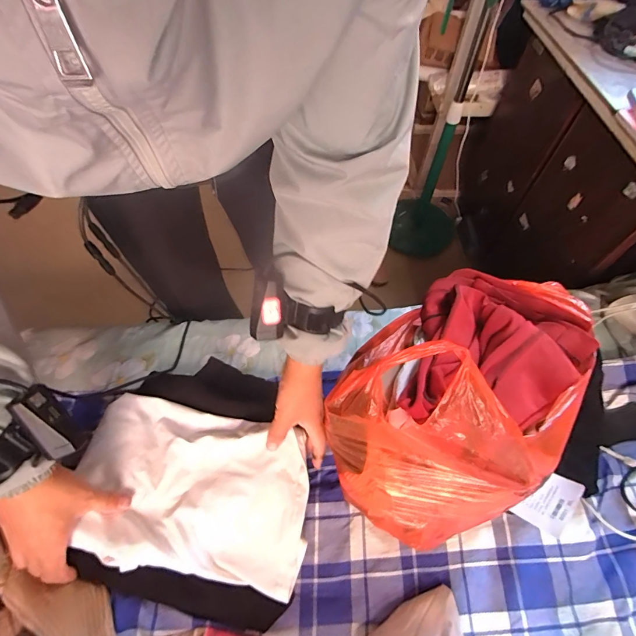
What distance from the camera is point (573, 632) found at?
0.434 m

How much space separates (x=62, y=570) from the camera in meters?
0.394

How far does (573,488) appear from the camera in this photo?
44.8 centimetres

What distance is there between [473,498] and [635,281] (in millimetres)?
597

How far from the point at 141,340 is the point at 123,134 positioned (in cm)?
49.5

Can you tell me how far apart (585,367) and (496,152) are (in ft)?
3.169

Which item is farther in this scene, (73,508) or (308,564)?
(308,564)

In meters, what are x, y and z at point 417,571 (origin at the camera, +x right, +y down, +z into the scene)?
(0.129, 0.327, 0.463)

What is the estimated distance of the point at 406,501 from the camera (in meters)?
0.413

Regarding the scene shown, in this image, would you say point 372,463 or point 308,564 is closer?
point 372,463

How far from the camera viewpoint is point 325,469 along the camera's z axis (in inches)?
20.84

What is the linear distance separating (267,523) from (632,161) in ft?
2.727

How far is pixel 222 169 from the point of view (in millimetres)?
244

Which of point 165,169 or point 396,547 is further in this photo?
point 396,547

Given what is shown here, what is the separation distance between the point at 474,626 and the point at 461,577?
5.0 centimetres

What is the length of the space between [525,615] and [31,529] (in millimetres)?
574

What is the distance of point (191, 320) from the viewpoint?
0.666 m

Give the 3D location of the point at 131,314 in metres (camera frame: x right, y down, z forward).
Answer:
(-0.559, -0.010, 1.075)

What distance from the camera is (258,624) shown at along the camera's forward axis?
424 mm

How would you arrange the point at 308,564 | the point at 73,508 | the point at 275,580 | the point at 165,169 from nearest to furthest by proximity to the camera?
the point at 165,169, the point at 73,508, the point at 275,580, the point at 308,564

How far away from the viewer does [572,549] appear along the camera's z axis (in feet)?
1.543

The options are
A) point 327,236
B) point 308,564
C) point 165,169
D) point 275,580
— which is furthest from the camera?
point 308,564

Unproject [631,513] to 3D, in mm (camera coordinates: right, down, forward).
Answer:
(421, 263, 482)
